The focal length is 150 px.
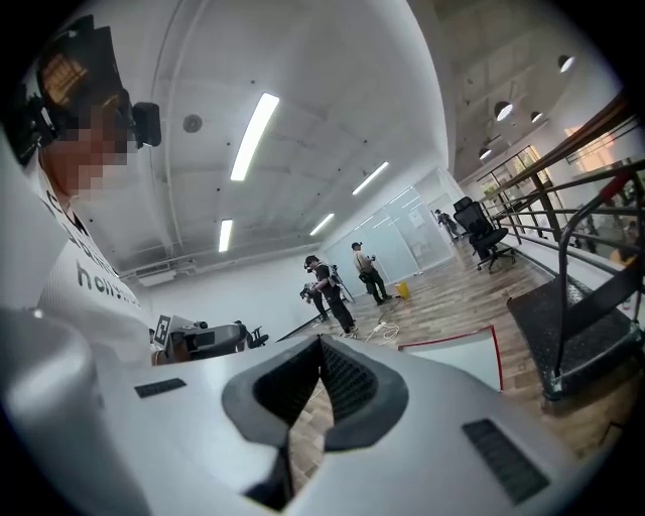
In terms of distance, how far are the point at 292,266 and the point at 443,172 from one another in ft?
18.779

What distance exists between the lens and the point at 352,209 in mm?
5308

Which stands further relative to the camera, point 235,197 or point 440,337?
point 235,197

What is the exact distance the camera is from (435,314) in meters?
1.606

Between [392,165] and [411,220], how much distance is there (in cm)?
178.8

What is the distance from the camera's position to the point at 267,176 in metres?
3.135

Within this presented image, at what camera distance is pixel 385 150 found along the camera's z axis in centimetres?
359.9

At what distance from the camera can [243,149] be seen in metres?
1.463

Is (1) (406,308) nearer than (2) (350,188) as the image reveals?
Yes

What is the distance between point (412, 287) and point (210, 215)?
510.7 cm

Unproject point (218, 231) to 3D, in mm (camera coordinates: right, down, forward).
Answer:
(-2889, -858, 3777)

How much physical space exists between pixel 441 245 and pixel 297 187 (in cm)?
441.6

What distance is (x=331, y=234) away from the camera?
615.5 centimetres

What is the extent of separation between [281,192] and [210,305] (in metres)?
3.720

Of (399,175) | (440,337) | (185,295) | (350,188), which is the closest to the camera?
(440,337)

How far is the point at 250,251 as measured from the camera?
14.681 feet

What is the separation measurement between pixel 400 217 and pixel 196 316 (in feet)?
21.625

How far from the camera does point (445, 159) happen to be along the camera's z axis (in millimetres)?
2707

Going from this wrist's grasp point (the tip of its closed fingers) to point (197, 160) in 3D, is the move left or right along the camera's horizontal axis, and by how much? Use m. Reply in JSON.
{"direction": "left", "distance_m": 2.075}

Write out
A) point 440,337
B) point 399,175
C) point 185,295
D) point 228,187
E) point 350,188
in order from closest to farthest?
point 440,337
point 228,187
point 185,295
point 399,175
point 350,188

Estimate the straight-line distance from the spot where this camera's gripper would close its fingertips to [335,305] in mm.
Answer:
2636

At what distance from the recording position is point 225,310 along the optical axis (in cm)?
380.4

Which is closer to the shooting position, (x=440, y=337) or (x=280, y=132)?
(x=440, y=337)

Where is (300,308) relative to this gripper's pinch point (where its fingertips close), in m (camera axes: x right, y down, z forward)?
(-0.683, 1.572, 4.980)

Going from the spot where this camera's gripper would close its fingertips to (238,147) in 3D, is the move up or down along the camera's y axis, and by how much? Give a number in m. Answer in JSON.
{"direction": "up", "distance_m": 2.052}

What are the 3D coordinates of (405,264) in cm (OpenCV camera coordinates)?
(268.1, 9.0, 445.9)

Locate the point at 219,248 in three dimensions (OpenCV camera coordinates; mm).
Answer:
(-2373, -311, 3170)
